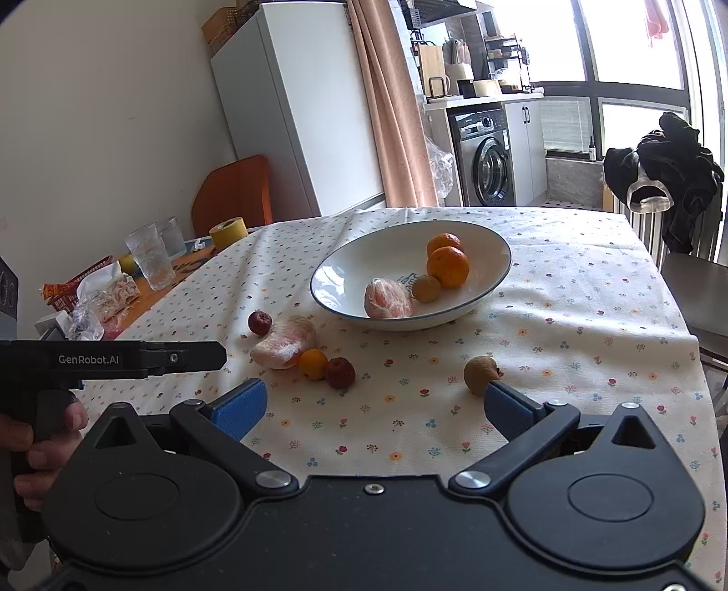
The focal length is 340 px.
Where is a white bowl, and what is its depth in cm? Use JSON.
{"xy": [390, 253], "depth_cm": 41.7}
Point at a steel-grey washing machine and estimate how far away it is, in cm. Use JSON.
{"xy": [478, 134], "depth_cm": 168.1}
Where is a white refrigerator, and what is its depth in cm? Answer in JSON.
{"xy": [289, 81], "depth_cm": 94.8}
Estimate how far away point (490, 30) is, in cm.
207.2
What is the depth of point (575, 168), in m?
2.224
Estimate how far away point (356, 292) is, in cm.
37.2
